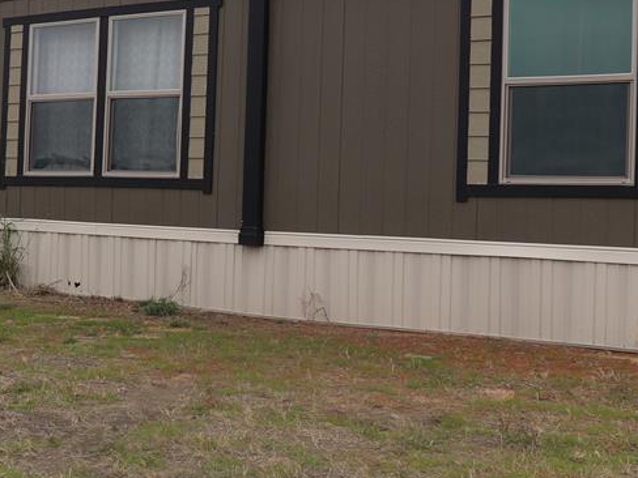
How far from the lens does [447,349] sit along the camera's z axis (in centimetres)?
667

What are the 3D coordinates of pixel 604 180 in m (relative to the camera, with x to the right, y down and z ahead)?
(1.94, -0.40, 6.77)

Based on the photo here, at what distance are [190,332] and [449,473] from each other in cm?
374

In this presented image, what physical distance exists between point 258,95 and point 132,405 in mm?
3895

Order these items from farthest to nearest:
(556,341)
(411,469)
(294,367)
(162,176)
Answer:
1. (162,176)
2. (556,341)
3. (294,367)
4. (411,469)

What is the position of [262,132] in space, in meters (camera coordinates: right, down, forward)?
(-0.47, -0.88, 7.98)

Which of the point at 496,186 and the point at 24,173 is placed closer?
the point at 496,186

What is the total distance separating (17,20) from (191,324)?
3896mm

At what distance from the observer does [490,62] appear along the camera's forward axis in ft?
23.3

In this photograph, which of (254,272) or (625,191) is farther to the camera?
(254,272)

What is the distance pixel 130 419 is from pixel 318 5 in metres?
4.50

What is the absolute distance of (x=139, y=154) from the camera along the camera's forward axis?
28.5ft

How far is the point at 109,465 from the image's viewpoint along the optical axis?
3.58 metres

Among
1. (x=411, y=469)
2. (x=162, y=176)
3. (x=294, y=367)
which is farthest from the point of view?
(x=162, y=176)

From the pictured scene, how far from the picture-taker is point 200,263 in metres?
8.30

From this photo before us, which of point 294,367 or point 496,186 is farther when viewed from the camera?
point 496,186

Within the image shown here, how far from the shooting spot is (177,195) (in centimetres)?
841

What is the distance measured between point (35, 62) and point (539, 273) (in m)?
5.25

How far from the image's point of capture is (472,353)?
21.4 ft

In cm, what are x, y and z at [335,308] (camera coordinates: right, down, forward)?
(12, 55, 776)

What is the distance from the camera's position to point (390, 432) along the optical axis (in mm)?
4240

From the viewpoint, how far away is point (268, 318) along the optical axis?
7959 mm

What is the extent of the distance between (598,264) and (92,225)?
4.49 metres
